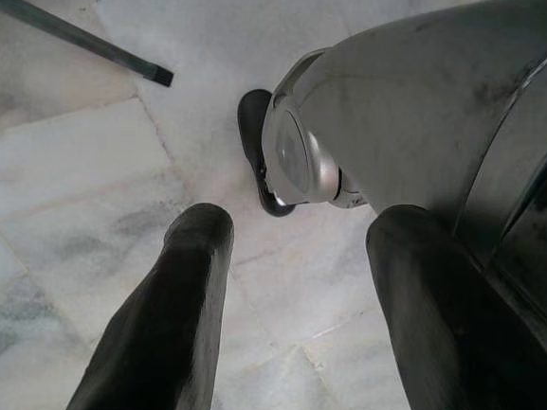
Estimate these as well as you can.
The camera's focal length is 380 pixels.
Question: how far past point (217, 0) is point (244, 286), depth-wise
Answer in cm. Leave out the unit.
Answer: 10.6

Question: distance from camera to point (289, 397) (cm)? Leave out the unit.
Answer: 66.3

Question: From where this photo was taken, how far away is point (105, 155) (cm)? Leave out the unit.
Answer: 53.3

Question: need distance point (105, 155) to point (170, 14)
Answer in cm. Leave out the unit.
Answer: 21.0

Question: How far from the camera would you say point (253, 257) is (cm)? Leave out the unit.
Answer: 59.7

